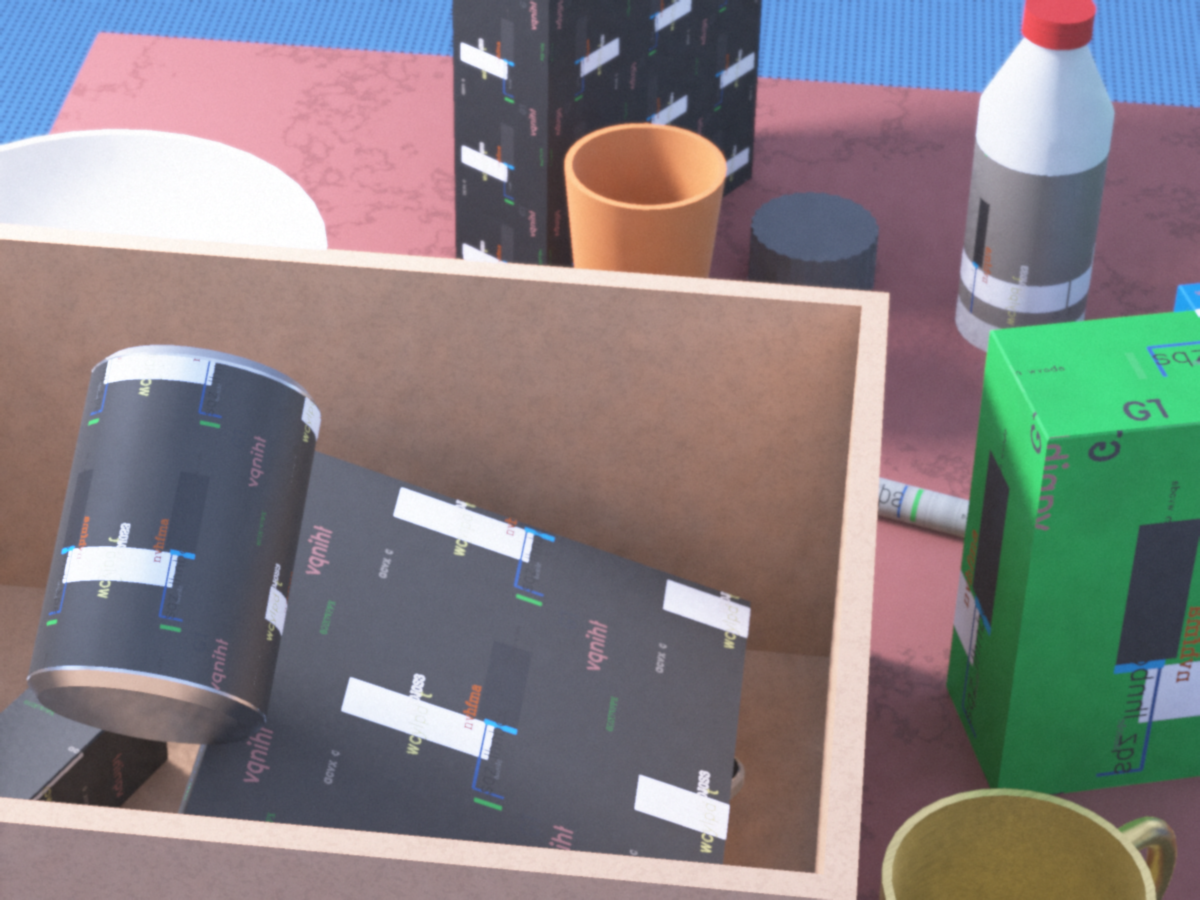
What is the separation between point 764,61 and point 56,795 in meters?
1.808

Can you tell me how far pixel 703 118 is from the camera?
134.8 cm

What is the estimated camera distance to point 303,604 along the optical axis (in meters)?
0.973

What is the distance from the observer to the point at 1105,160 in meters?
1.245

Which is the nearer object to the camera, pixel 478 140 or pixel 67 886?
pixel 67 886

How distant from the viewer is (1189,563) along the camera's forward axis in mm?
1010

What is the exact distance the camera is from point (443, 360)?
105.8 centimetres

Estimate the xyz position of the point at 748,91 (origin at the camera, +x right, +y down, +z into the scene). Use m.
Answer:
(0.071, -0.171, 1.371)

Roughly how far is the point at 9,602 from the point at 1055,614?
416mm

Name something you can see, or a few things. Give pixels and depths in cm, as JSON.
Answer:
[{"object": "can", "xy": [176, 546], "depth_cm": 86.5}]

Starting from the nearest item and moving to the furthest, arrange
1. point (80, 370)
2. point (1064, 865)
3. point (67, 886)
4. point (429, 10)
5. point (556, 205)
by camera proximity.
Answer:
point (67, 886)
point (1064, 865)
point (80, 370)
point (556, 205)
point (429, 10)

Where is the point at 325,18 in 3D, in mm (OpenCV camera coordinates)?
(-264, -415, 2763)

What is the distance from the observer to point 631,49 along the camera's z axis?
1.275 meters

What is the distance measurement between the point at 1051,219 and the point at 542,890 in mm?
539

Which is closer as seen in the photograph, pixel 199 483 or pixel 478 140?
pixel 199 483

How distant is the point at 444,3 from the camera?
9.158ft

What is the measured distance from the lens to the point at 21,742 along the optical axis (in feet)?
3.333

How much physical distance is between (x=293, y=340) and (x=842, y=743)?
0.312m
